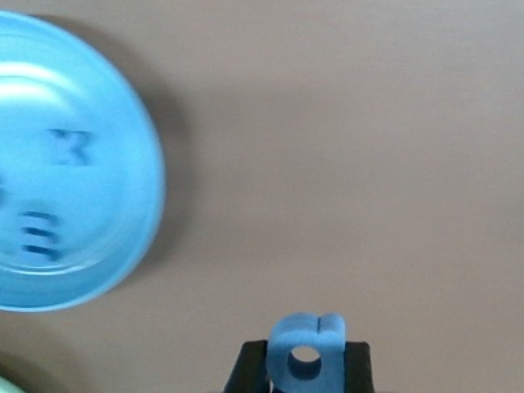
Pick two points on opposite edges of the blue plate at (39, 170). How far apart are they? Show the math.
True size ≈ 19.3 cm
Edges: (37, 20), (37, 310)
Size in the image = 310 - 20 = 290 px
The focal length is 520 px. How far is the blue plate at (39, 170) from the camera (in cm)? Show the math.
Distance from the camera = focal length · true size / size in the image = 520 · 19.3 / 290 = 34.6 cm
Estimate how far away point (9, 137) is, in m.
0.34
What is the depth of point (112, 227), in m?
0.35
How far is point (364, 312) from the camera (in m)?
0.39
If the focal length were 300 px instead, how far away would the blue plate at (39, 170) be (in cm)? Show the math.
Distance from the camera = focal length · true size / size in the image = 300 · 19.3 / 290 = 20.0 cm
